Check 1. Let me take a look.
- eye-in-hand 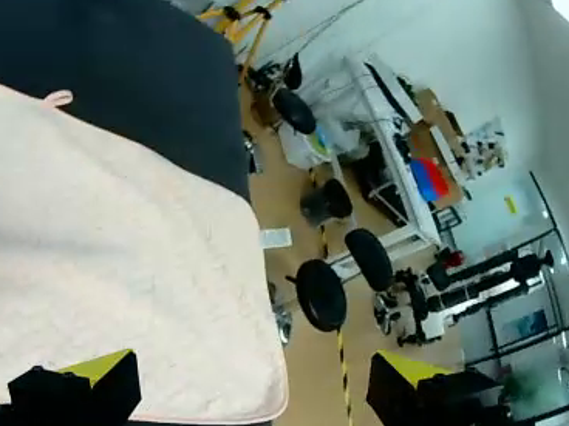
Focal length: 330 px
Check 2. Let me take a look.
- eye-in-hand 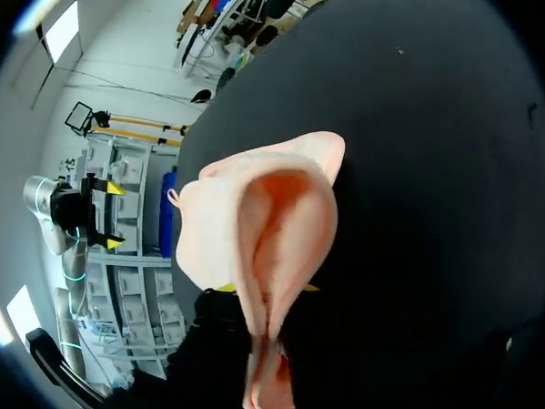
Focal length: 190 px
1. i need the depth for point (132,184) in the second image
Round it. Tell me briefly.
Looks like 5ft.
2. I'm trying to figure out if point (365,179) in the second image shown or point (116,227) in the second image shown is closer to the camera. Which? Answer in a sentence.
I'd say point (365,179) in the second image shown.
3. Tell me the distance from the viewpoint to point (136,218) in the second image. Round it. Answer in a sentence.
Its depth is about 5ft.
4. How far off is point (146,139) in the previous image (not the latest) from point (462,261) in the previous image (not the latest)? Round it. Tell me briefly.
15ft
